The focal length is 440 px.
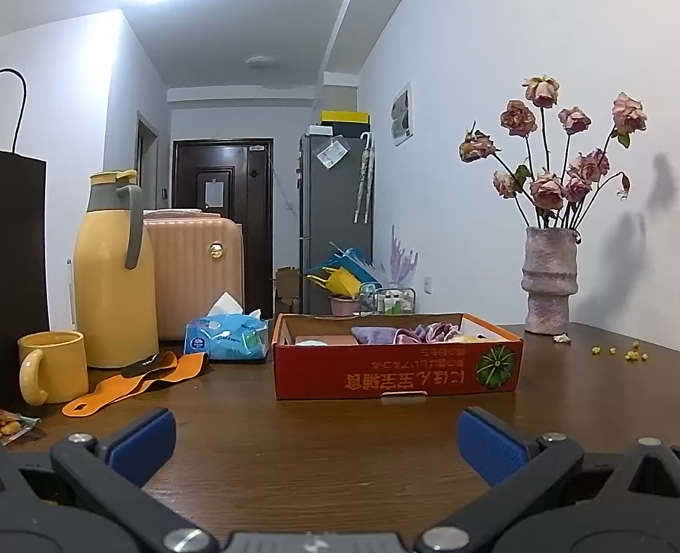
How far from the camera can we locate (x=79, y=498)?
0.235 ft

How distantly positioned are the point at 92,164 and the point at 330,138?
1.770 metres

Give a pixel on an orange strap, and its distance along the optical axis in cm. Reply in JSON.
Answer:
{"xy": [137, 381], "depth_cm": 53.3}

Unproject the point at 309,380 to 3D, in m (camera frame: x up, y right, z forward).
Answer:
(-0.122, -0.036, 0.516)

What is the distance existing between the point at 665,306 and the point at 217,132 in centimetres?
482.1

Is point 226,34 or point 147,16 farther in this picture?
point 226,34

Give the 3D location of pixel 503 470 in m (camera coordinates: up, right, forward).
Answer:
(-0.051, 0.044, 0.104)

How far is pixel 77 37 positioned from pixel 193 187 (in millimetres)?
2440

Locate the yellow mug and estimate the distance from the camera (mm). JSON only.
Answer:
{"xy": [54, 366], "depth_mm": 442}

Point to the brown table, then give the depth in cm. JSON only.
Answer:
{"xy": [332, 476], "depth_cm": 34.1}

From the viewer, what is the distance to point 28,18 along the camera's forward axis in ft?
7.414

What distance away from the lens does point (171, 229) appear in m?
0.754

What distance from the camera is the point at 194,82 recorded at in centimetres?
423.4

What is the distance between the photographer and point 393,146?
2856mm

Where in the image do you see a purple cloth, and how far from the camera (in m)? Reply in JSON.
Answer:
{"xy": [415, 332], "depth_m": 0.715}

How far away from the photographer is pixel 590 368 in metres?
0.634

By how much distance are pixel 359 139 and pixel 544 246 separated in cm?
267.2

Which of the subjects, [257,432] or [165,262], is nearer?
[257,432]

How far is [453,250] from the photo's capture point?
1.964 metres

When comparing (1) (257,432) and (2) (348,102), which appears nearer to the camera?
(1) (257,432)

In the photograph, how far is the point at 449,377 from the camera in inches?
21.04
